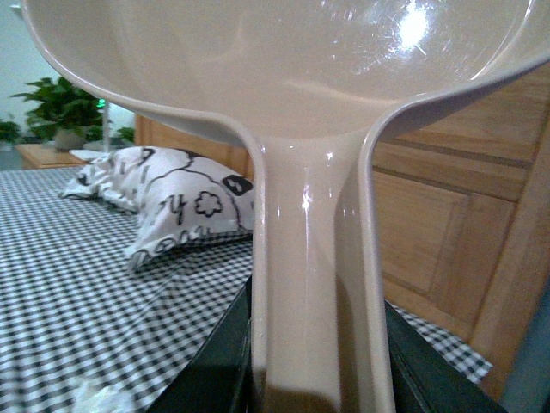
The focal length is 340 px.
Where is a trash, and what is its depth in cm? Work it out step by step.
Location: (97, 397)
Opposite edges: (74, 395), (133, 395)
Apparent size = 133 - 74 = 59 px
Actual size ≈ 6.9 cm
Distance from the camera = focal length × actual size / apparent size = 340 × 6.9 / 59 = 39.8 cm
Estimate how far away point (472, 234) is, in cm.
59.7
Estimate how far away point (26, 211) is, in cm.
94.3
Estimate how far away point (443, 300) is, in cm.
63.9
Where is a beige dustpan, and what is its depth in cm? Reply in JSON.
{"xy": [284, 69], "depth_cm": 16.6}
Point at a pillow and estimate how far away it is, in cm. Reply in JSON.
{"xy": [172, 201], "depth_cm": 68.9}
